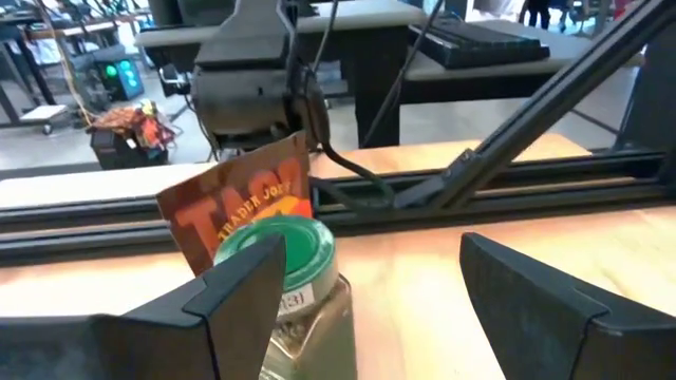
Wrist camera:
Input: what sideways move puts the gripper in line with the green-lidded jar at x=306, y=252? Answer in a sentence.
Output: It comes to 2.2 cm to the left.
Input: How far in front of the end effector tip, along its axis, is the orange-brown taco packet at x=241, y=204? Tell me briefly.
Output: Looks like 5.5 cm.
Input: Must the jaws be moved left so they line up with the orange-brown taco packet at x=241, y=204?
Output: Yes
